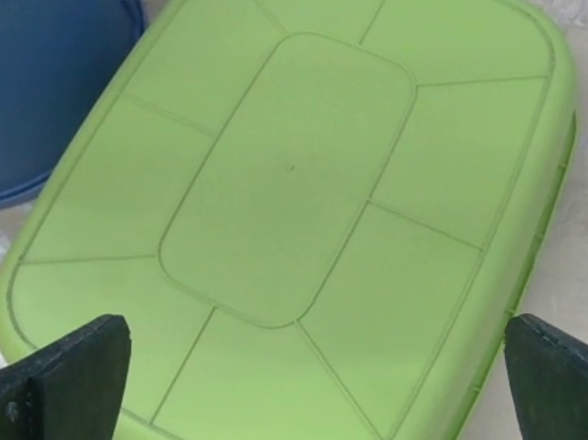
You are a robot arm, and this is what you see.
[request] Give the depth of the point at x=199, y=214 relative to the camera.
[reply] 32.9 centimeters
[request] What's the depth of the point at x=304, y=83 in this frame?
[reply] 35.2 centimeters
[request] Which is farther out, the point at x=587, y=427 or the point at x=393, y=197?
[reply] the point at x=393, y=197
